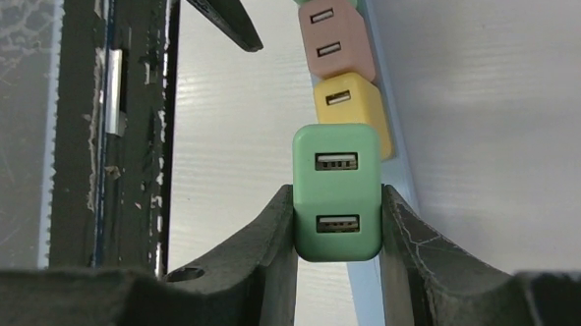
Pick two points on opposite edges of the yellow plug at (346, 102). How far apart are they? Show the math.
Actual span ≈ 4.4 cm
Edge pixels: (316, 85), (389, 126)
Span in pixels = √((389 - 316)² + (126 - 85)²) = 84 px
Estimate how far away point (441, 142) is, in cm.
25.6
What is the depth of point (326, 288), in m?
0.27
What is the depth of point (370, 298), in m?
0.23
